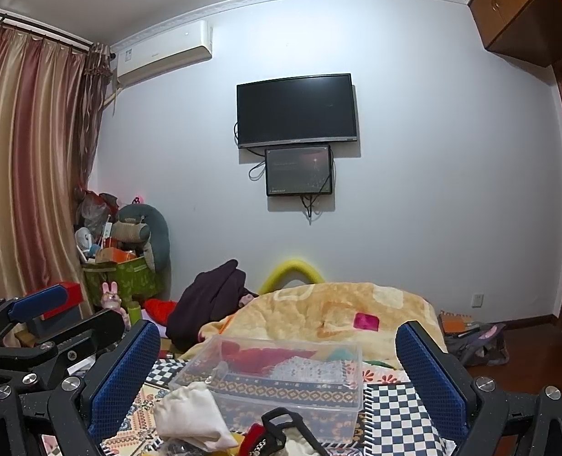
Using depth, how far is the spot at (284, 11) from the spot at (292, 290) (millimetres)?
Somewhere around 1894 mm.
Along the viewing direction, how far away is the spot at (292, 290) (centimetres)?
Its depth is about 104.7 cm.
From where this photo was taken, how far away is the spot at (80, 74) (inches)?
That's 63.7 in.
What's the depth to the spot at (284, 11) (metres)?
Close to 1.596 m.
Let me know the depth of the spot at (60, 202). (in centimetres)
About 152.6 cm from the camera.
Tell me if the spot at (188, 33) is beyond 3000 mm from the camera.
no
